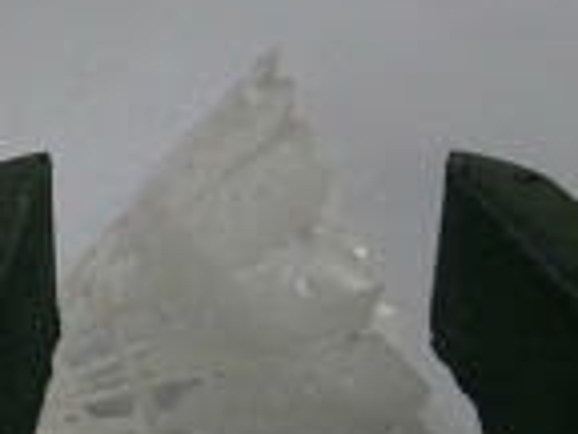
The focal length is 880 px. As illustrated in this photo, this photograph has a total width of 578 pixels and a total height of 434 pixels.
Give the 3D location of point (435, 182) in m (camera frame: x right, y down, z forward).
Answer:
(0.026, -0.007, 0.167)

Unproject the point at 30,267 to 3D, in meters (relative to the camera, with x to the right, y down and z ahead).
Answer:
(-0.026, 0.005, 0.085)

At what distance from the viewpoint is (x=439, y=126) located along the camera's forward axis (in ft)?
0.57

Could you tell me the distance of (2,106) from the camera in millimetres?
176

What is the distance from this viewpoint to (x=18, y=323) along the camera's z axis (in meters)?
0.08

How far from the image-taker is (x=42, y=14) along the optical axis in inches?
7.46

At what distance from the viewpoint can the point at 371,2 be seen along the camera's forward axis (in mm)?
190

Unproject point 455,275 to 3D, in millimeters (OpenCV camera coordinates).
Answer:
(18, 6, 99)

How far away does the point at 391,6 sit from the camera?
0.622ft

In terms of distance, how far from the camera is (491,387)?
9.1cm

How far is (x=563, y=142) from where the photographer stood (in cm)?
17.2

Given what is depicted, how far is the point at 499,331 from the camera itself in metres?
0.09
